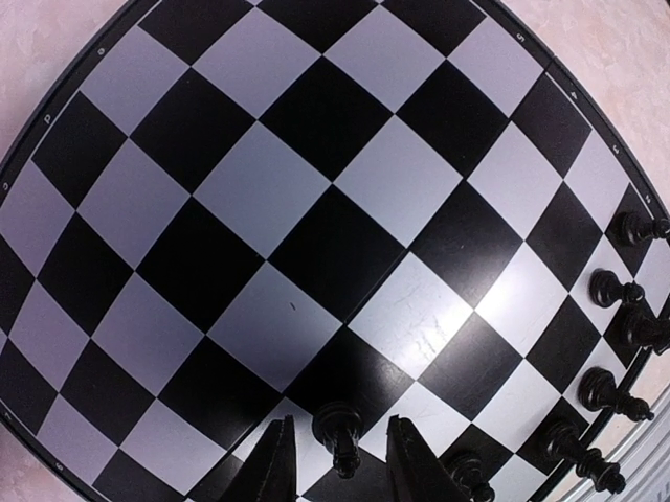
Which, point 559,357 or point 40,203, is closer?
point 40,203

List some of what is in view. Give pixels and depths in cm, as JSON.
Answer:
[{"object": "black pawn", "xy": [340, 431], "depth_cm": 10.4}]

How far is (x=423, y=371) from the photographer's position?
0.12 m

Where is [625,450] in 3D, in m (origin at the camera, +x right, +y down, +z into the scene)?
(0.181, 0.124, 0.157)

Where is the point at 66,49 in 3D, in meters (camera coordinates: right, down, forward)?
(-0.119, -0.089, 0.116)

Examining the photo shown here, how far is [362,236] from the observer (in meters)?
0.12

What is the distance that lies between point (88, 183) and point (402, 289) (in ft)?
0.37

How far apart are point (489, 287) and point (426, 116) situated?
0.06m

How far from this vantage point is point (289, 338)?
11.5 cm

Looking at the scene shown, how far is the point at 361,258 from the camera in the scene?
0.382ft

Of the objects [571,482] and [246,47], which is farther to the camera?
[571,482]

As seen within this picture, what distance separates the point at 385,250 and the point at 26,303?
0.441 feet

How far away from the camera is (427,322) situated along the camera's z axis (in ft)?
0.39

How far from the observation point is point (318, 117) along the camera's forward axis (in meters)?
0.11

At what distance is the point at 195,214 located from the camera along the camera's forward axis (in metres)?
0.11

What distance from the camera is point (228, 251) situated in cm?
11.2

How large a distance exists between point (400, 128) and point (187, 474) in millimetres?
146
